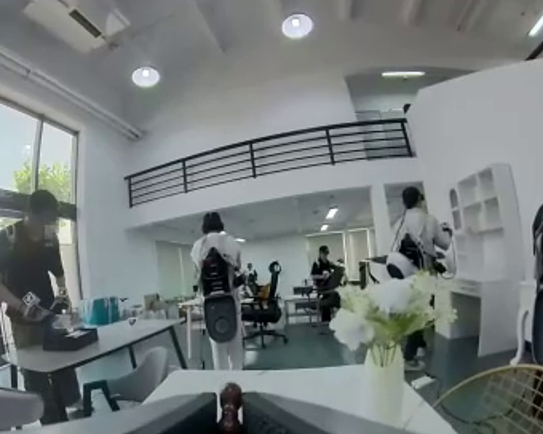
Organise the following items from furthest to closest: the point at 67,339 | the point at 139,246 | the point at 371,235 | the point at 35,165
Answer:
the point at 371,235 → the point at 139,246 → the point at 35,165 → the point at 67,339

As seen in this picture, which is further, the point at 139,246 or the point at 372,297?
the point at 139,246

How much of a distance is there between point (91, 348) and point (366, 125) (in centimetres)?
508.4

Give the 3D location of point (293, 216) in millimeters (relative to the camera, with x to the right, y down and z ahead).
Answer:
(536, -27, 6131)

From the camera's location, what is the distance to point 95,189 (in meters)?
4.14

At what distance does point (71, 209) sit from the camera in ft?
12.00

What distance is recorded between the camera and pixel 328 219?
6.96 metres

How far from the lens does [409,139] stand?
435.3 cm

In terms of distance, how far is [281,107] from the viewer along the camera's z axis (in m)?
4.89

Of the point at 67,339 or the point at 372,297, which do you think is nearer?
the point at 372,297

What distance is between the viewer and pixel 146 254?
5.42 m

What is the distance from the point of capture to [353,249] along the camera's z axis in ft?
27.80

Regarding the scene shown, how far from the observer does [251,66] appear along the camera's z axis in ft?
16.75

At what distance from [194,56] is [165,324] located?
5.55 metres

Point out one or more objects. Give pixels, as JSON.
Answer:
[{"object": "spoon", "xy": [230, 409]}]

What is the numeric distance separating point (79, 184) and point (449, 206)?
6.21m

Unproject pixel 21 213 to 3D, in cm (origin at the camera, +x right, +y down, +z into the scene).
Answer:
(-382.4, -32.5, 264.7)

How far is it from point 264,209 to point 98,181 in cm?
351.5
